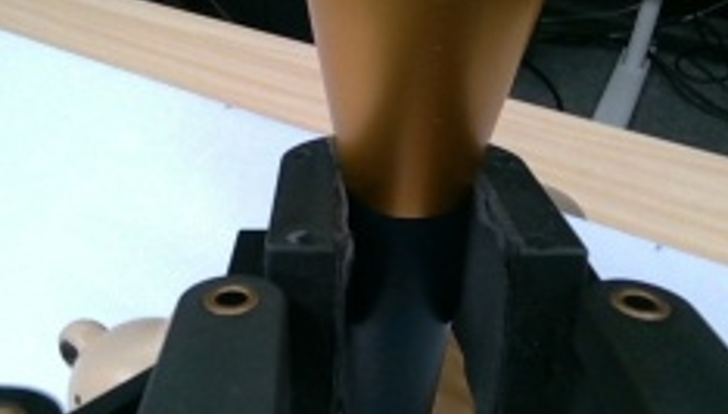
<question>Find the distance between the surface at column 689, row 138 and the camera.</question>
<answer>1.458 meters</answer>
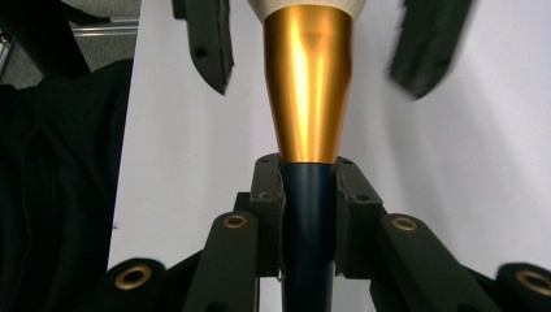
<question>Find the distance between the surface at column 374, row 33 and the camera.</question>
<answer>0.224 meters</answer>
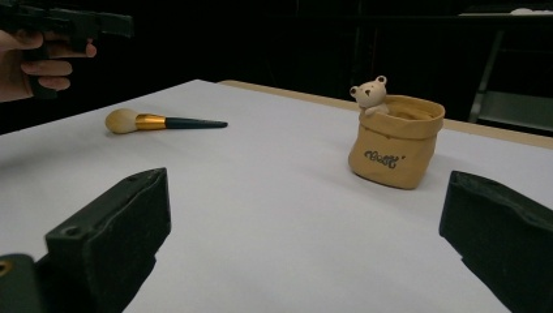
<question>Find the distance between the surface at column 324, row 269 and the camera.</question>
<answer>0.212 meters</answer>
